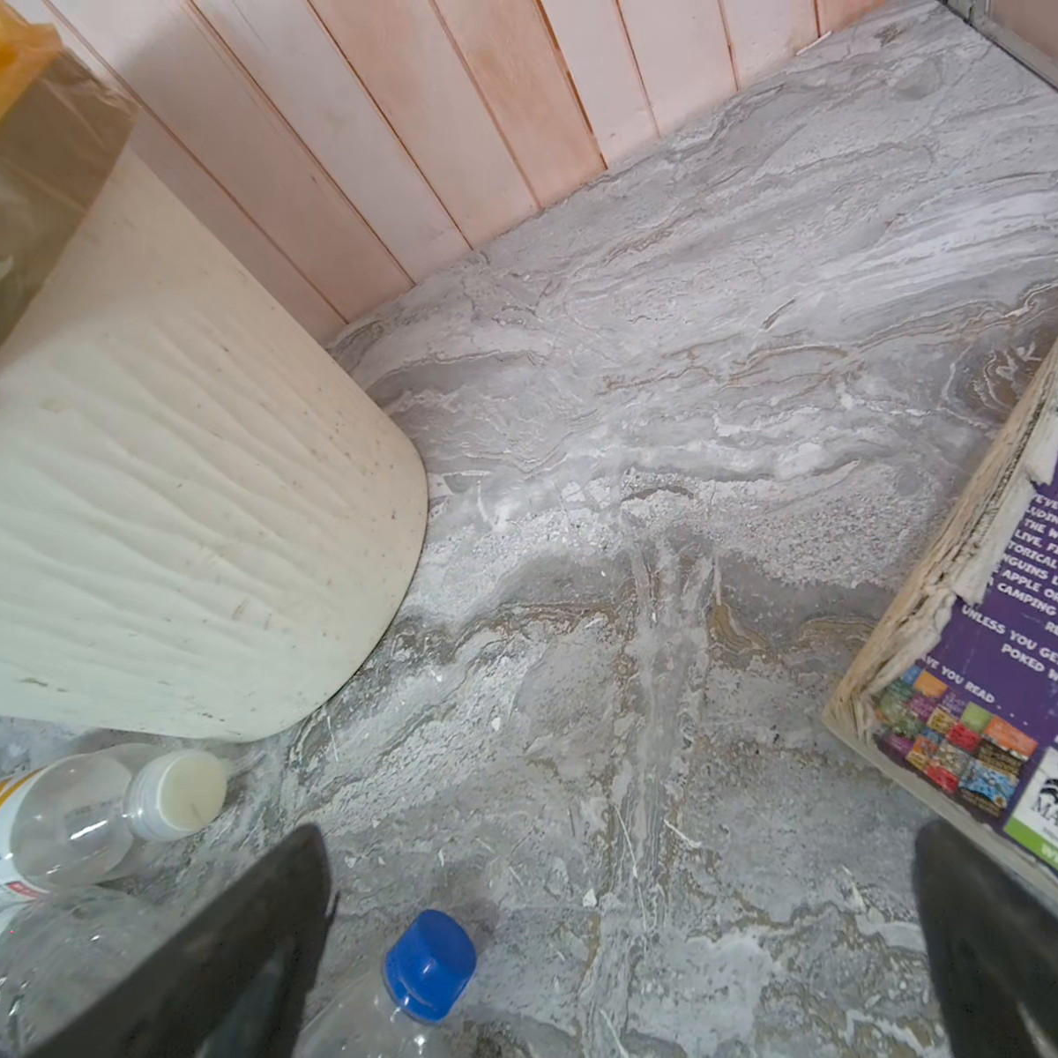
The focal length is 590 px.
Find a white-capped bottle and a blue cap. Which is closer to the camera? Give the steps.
White-capped bottle: pixel (56, 828), depth ≈ 30.5 cm
Blue cap: pixel (433, 957), depth ≈ 21.7 cm
Compare the depths: 21.7 < 30.5
Answer: blue cap
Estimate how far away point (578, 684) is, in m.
0.281
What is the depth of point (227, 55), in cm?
41.0
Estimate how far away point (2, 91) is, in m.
0.185
